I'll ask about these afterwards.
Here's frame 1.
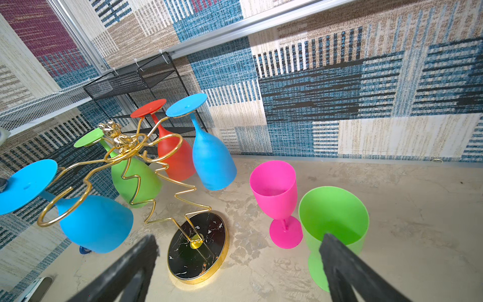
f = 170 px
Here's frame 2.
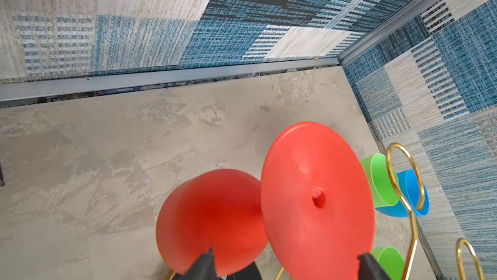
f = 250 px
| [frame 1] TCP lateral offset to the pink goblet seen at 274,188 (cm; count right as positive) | 8 |
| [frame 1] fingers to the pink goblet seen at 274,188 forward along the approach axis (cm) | 22 |
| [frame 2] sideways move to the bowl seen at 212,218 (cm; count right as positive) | -5 |
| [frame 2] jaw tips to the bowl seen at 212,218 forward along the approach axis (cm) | 6 |
